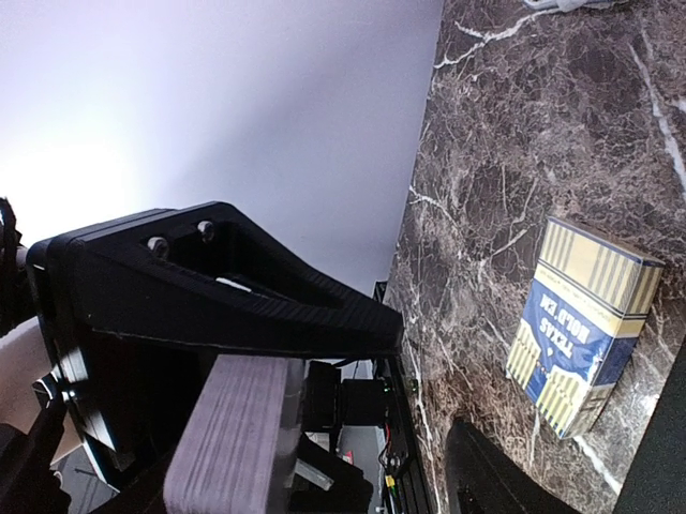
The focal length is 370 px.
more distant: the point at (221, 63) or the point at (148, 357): The point at (221, 63).
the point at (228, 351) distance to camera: 78 millimeters.
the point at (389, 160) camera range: 494 millimeters.
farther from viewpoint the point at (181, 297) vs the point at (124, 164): The point at (124, 164).
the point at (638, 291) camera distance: 109 millimeters.
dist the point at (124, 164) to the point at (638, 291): 584 millimeters.
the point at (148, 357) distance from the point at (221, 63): 435 millimeters.
